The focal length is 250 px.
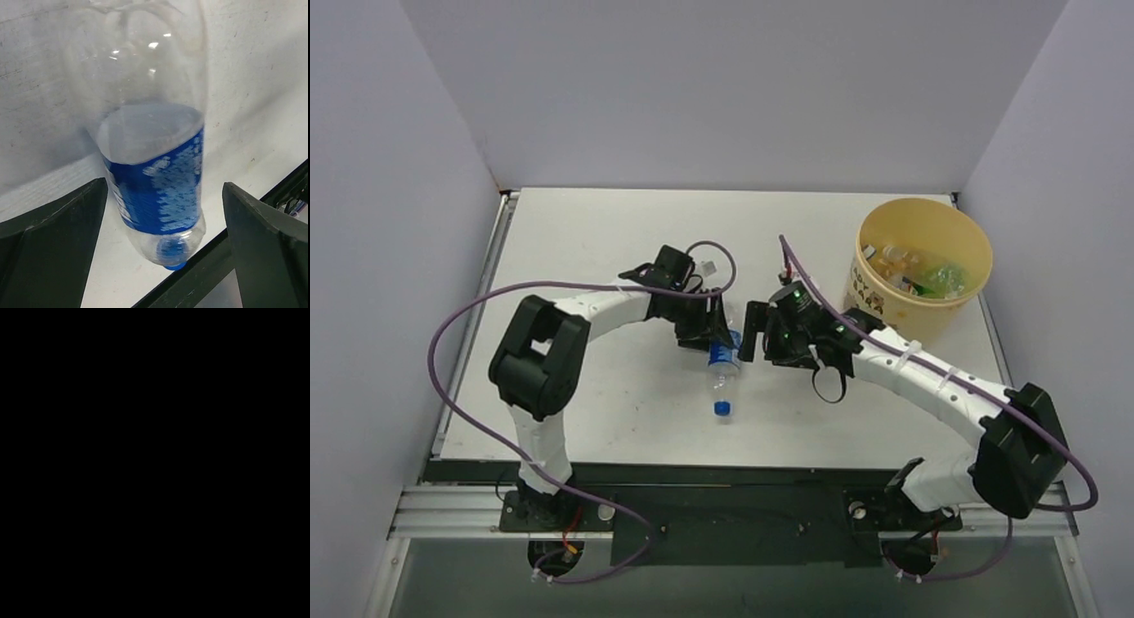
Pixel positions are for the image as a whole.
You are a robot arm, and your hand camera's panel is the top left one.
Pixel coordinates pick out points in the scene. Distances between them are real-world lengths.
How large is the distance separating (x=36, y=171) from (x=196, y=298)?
1.295 feet

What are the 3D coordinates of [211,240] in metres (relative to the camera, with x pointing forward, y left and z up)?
(0.363, -0.084, -0.128)

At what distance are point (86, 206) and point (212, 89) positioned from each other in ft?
0.47

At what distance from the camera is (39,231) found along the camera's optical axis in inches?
3.16

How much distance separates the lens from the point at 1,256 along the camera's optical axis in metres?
0.06

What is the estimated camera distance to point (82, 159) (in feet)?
0.56

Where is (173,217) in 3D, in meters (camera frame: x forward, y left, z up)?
(0.162, -0.013, -0.041)

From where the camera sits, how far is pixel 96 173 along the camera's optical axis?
0.18 meters

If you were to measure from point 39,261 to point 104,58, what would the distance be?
11.0 cm

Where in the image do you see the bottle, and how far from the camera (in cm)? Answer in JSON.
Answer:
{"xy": [154, 173], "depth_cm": 13.7}

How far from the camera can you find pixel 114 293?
27.2cm

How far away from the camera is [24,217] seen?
0.306 ft

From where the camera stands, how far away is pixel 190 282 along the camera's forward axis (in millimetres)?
381

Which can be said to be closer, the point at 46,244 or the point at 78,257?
the point at 46,244

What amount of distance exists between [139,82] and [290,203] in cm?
42.7

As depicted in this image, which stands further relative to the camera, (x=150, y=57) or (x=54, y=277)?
(x=150, y=57)

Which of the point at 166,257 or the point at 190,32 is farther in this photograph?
the point at 166,257

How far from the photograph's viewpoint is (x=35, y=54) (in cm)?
12.6
